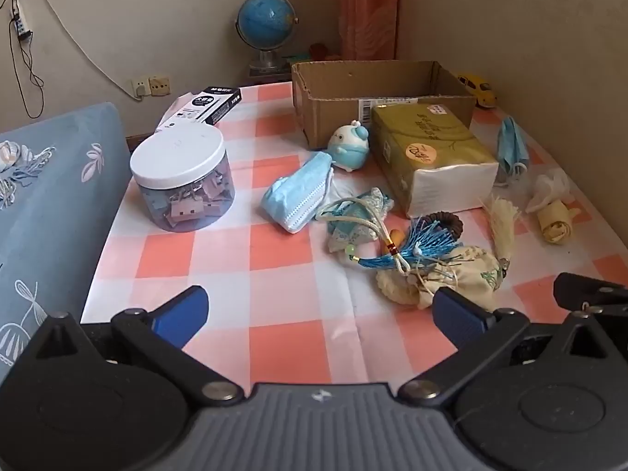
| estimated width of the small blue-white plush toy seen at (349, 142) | 4.2 centimeters |
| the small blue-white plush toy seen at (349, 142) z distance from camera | 36.1 centimeters |
